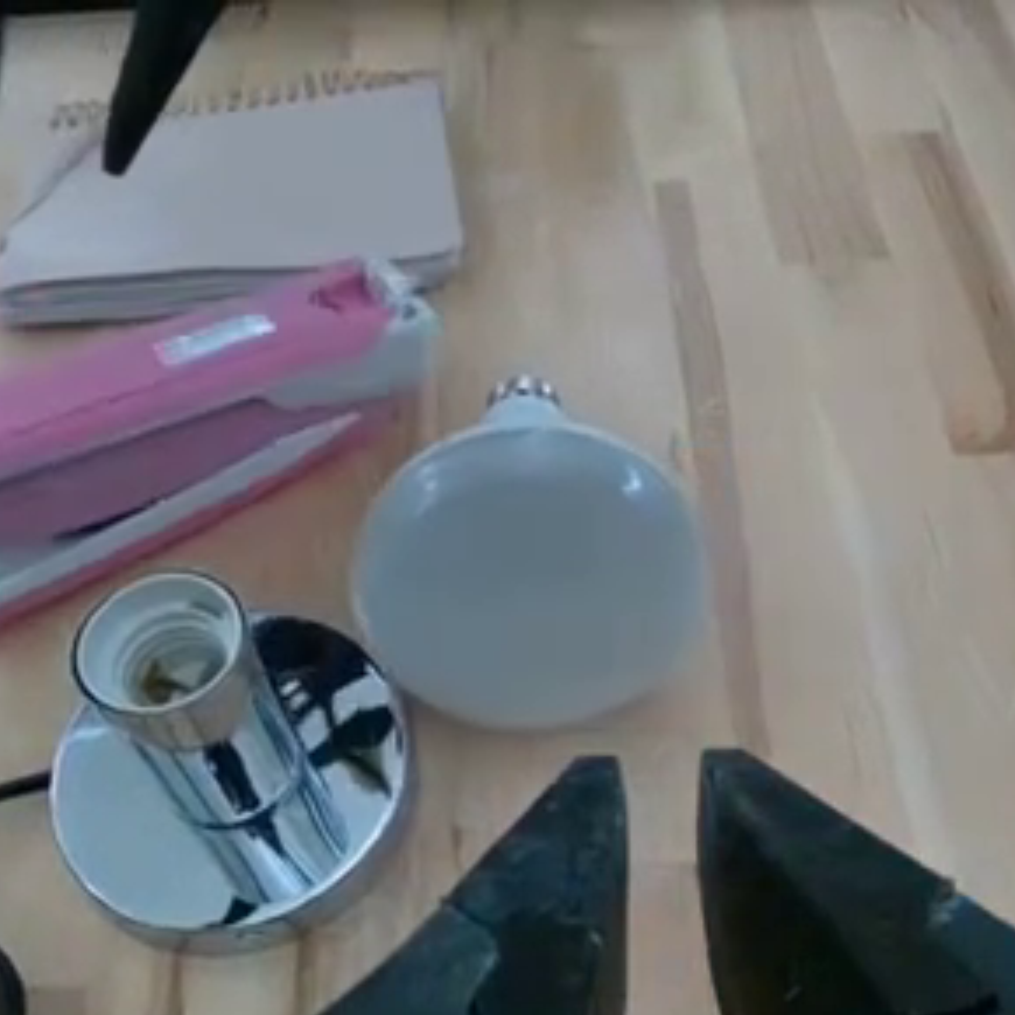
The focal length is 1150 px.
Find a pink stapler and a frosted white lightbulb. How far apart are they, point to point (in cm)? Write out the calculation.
Pink stapler: pixel (155, 404), depth ≈ 32.1 cm
Frosted white lightbulb: pixel (526, 579), depth ≈ 29.9 cm
Gap across the image ≈ 11.6 cm
Depth gap = 32.1 - 29.9 = 2.2 cm
Straight-line distance = √(gap across the image² + depth gap²) = √(11.6² + 2.2²) = 11.8 cm
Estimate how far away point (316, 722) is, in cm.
31.5
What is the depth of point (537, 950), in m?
0.069
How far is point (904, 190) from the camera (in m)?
0.456
